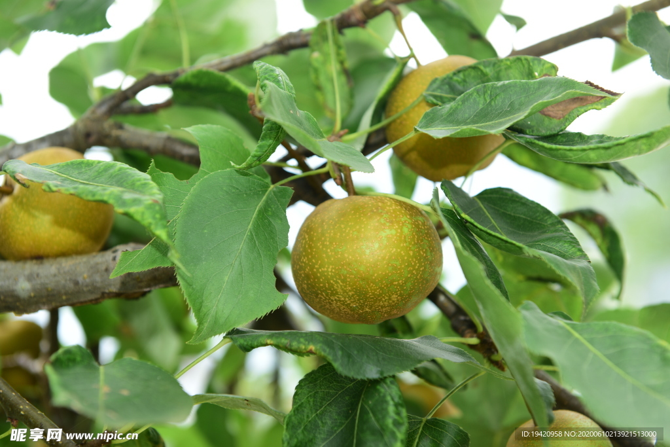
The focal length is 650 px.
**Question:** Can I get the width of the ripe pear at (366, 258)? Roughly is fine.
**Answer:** About 7 centimetres.

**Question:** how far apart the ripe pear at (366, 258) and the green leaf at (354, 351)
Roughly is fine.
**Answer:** About 4 centimetres.

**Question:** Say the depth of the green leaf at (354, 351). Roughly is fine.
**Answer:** About 31 centimetres.

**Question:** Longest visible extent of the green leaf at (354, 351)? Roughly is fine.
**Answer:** About 13 centimetres.

